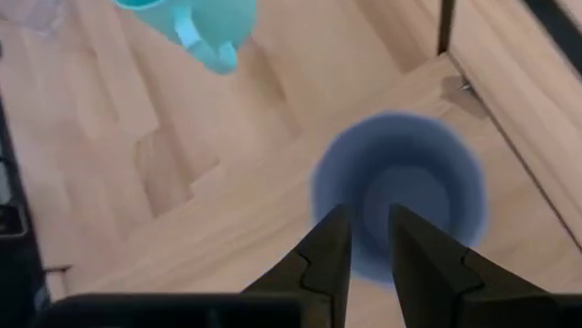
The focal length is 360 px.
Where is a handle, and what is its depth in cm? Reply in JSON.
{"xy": [219, 59], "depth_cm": 27.9}
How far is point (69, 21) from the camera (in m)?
0.458
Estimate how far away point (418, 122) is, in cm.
18.4
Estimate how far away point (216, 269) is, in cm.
29.5
